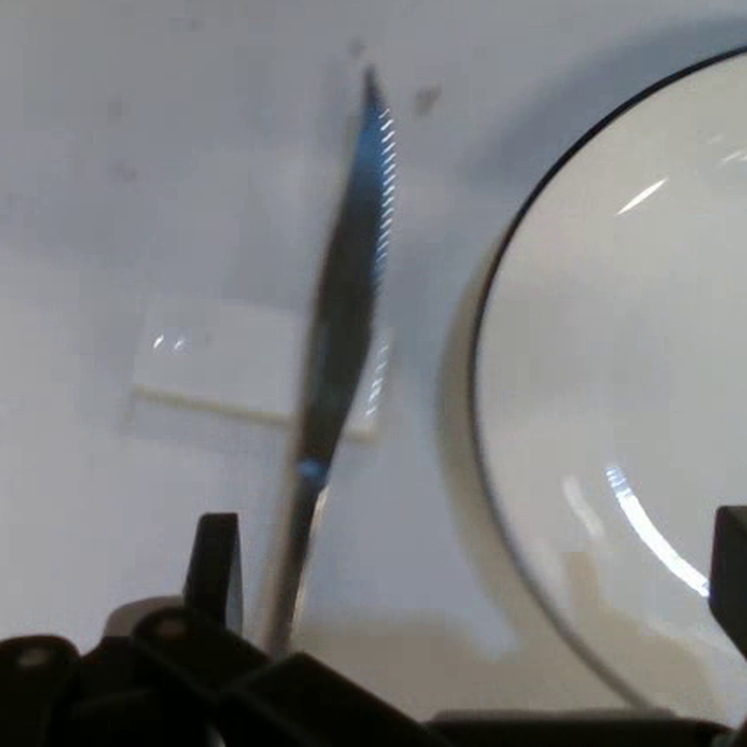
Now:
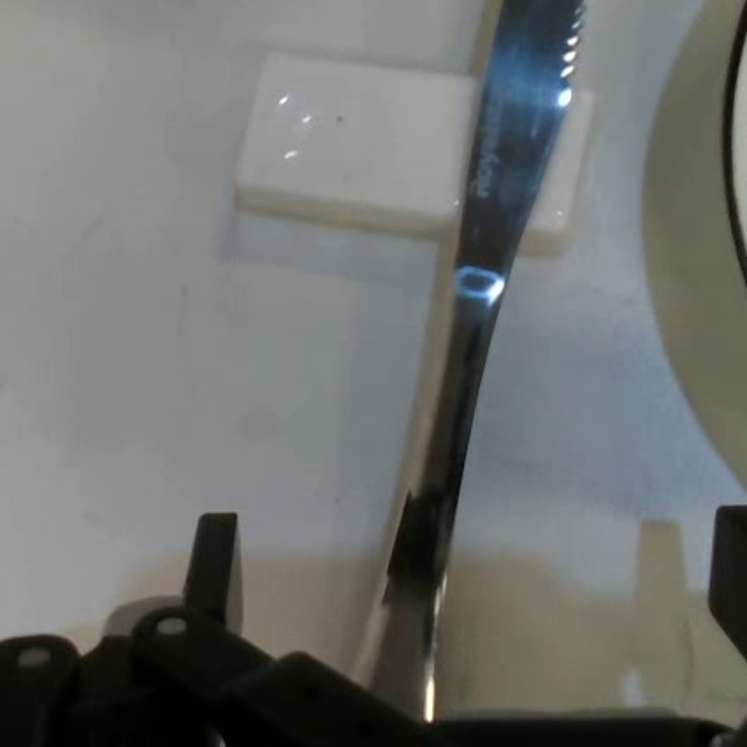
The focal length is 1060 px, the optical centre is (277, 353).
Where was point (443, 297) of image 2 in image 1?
[288, 474]
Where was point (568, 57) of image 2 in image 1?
[377, 300]
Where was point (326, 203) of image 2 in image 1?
[198, 401]
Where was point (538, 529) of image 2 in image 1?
[352, 656]
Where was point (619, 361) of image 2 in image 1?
[414, 527]
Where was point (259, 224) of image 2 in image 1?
[150, 410]
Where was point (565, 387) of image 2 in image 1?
[374, 546]
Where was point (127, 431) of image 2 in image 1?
[43, 571]
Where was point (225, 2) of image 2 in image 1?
[130, 237]
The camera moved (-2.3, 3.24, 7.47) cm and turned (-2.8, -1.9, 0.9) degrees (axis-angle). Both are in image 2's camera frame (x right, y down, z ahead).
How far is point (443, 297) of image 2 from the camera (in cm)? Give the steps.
Match in image 1: (288, 474)
Lens distortion: small
With the camera's turn undone = (288, 474) rotated by (2.8, 1.9, -0.9) degrees = (325, 421)
Disparity in y = 421 - 297 = 124 px
Pixels from centre = 421 - 353 = 68 px
Depth = (focal length × move down - pixels from centre × move ahead) / disparity = (1060 × 3.24 - 68 × 7.47) / 124 = (3434.4 - 507.96) / 124 = 2926.44 / 124 = 23.6 cm
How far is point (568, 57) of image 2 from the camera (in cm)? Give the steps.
Match in image 1: (377, 300)
Lens distortion: small
With the camera's turn undone = (377, 300) rotated by (2.8, 1.9, -0.9) degrees = (412, 246)
Disparity in y = 246 - 57 = 189 px
Pixels from centre = 246 - 353 = -107 px
Depth = (focal length × move down - pixels from centre × move ahead) / disparity = (1060 × 3.24 - (-107) × 7.47) / 189 = (3434.4 - (-799.29)) / 189 = 4233.69 / 189 = 22.4 cm
